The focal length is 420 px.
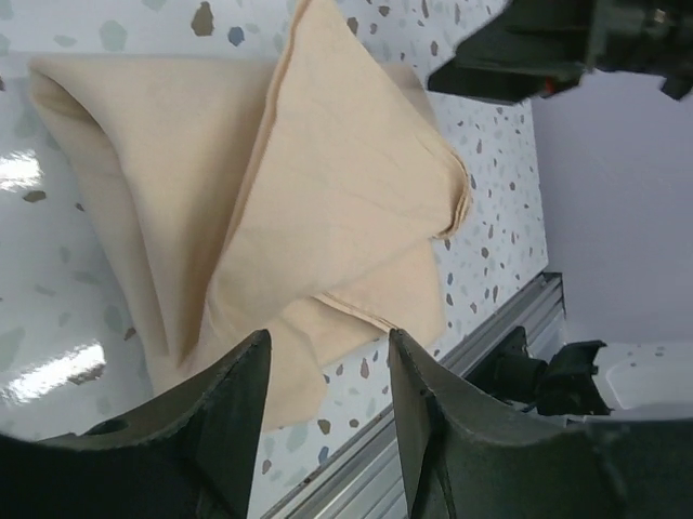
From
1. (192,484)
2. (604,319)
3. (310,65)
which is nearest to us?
(192,484)

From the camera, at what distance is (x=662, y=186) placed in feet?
2.123

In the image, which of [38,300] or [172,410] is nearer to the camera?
[172,410]

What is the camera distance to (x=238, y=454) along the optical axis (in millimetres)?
96

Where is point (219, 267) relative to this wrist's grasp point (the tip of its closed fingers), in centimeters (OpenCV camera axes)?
(-5.0, -2.2, 3.4)

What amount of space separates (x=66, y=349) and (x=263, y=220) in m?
0.143

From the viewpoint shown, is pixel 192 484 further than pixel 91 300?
No

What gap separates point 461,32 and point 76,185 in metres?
0.493

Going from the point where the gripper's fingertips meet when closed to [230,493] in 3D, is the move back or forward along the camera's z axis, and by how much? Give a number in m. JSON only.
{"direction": "back", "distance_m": 0.060}

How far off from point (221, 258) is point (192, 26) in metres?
0.196

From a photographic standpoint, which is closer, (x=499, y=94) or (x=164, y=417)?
(x=164, y=417)

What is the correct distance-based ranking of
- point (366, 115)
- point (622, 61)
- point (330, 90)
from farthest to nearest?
1. point (622, 61)
2. point (366, 115)
3. point (330, 90)

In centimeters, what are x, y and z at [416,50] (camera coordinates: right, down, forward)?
(7.0, -23.8, 46.8)

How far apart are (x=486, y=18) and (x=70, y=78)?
565 millimetres

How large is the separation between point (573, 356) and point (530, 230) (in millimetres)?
255

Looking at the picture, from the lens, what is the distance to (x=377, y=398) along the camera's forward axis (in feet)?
1.406

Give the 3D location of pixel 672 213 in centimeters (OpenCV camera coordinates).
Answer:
(49.7, -7.7, 64.9)

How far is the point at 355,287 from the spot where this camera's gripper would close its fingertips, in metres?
0.166

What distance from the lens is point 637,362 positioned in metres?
0.448

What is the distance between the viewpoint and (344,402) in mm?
396

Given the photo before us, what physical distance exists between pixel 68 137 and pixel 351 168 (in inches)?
6.24

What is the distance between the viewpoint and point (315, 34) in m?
0.226

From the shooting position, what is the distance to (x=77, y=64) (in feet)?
0.664

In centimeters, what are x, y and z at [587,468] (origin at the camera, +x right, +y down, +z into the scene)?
(1.8, 1.6, 3.2)

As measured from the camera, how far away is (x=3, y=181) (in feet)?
0.702

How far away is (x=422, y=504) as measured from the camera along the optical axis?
0.270 feet

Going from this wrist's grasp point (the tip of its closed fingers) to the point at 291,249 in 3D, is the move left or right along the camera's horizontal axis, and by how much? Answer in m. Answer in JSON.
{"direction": "left", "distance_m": 0.023}
